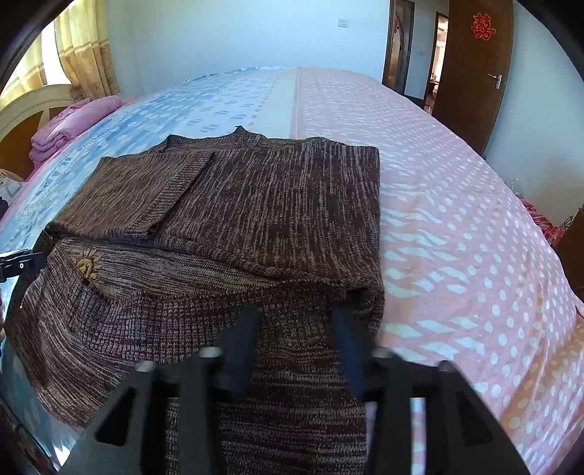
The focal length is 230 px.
**Point to the bed, then give the depth in centimeters.**
(456, 204), 18.6 centimeters

**Work out whether the partly folded brown knit sweater at (277, 204) or the spot at (312, 275) is the more distant one.**
The partly folded brown knit sweater at (277, 204).

**Quick one: depth of the spot at (222, 171)?**
21.2 centimeters.

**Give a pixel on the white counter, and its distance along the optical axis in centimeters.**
I can't answer that: there isn't a white counter in the photo.

**What depth does the camera see the spot at (129, 356) at?**
9.9 centimeters.

